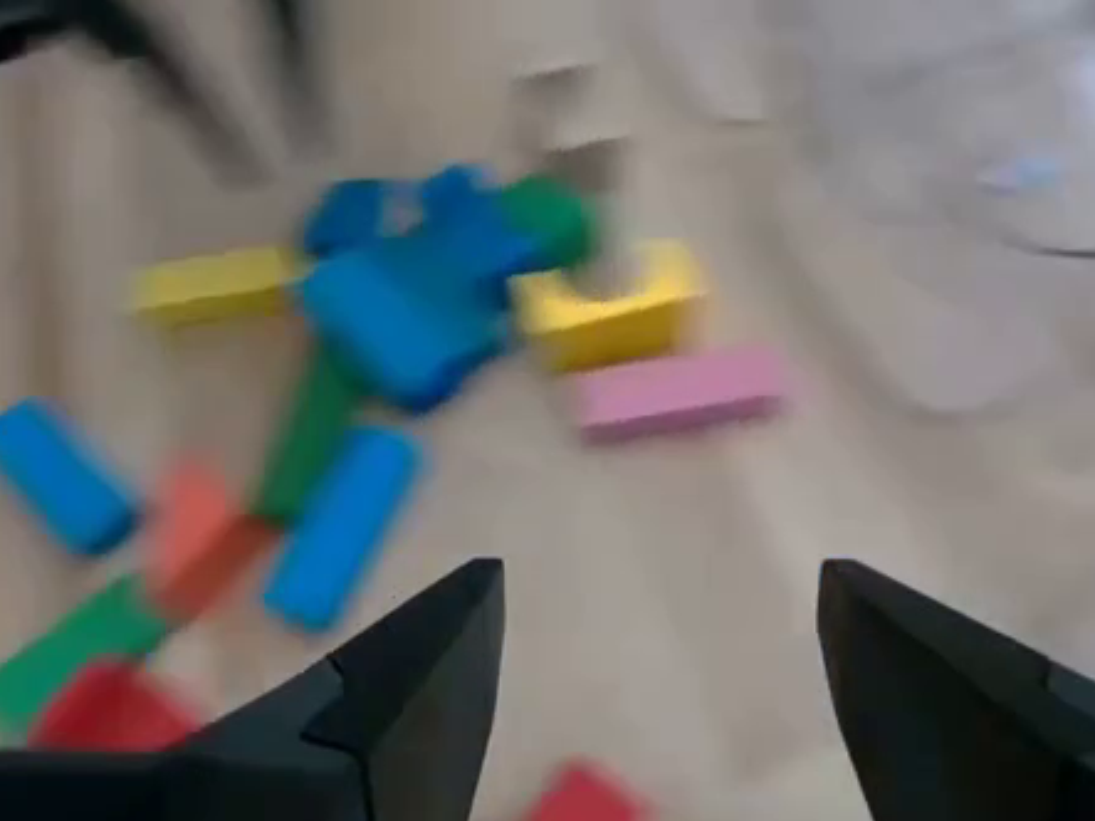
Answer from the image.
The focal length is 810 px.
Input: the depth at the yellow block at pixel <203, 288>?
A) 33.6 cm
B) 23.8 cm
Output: A
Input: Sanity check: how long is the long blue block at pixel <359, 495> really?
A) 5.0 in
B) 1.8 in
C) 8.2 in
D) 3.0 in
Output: D
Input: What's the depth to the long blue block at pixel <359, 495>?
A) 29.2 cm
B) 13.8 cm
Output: A
